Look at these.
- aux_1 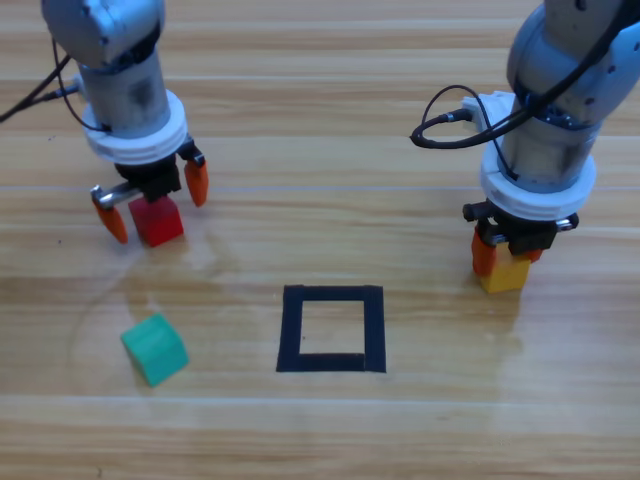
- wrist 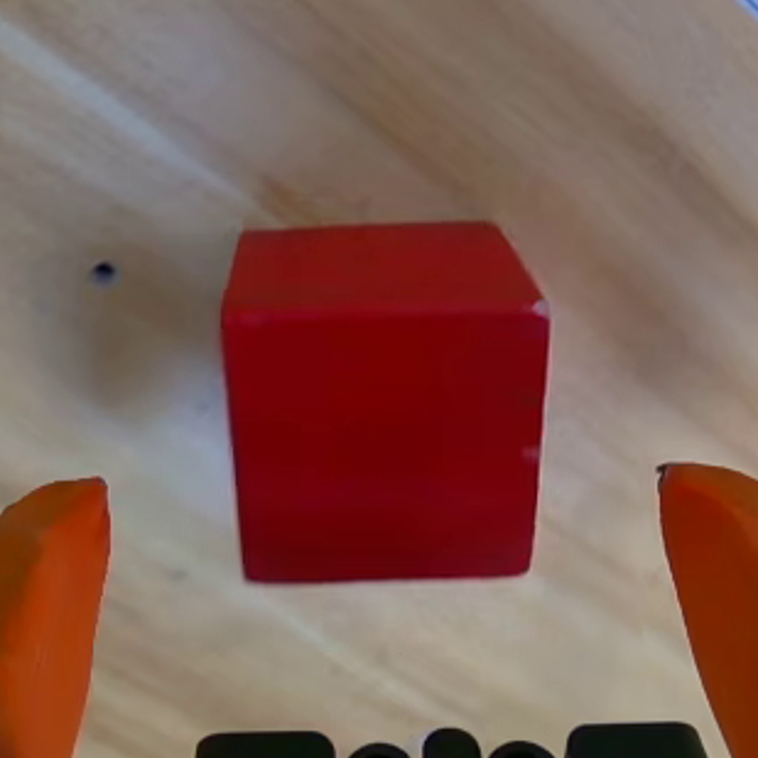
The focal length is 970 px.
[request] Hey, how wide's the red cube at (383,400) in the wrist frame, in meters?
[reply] 0.039
